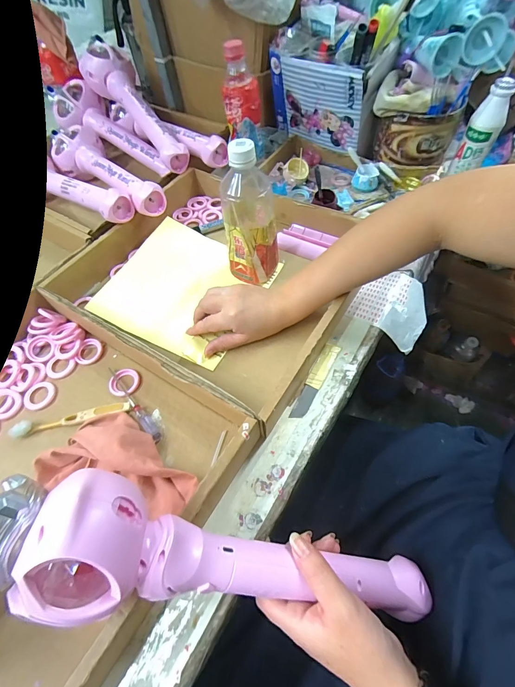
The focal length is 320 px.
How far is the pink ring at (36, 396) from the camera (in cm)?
41.0
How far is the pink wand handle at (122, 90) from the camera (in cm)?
61.4
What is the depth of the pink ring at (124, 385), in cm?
41.0
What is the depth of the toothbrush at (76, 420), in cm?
38.2
